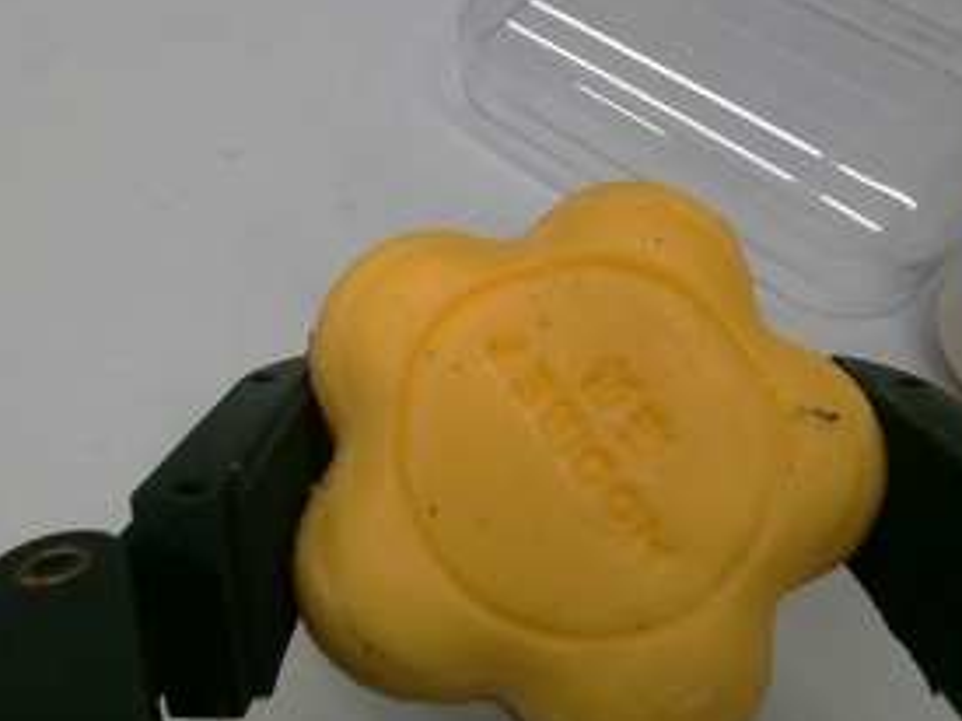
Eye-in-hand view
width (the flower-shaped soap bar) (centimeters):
6
